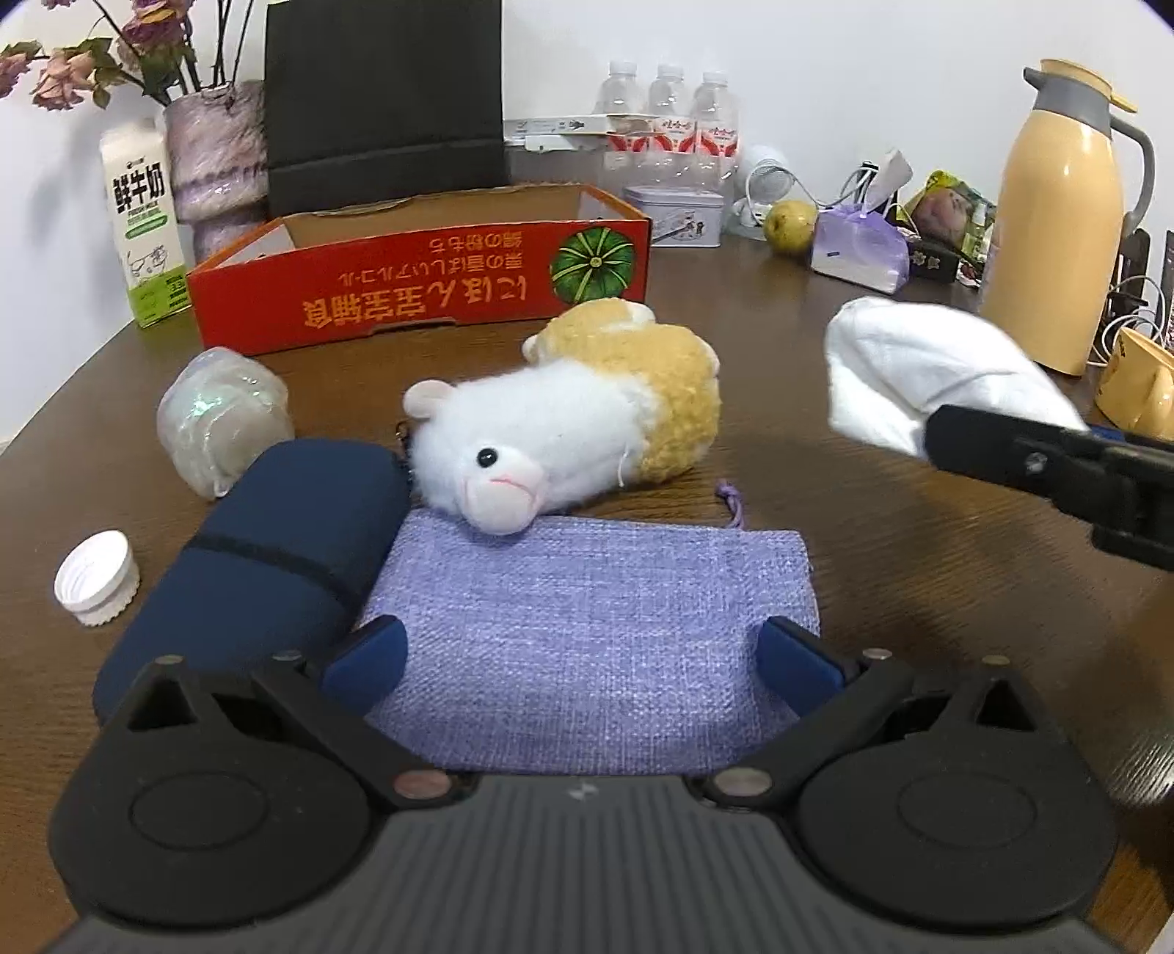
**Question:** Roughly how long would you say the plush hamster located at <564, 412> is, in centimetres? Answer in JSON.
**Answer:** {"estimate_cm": 12.2}

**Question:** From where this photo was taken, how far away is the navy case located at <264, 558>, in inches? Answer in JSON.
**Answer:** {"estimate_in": 5.7}

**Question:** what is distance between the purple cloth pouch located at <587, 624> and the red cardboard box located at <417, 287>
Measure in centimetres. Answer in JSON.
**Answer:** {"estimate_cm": 27.2}

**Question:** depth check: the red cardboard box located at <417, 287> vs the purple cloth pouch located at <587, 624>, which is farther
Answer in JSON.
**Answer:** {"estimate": "red cardboard box"}

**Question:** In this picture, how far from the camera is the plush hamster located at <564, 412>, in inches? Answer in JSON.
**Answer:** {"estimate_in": 6.9}

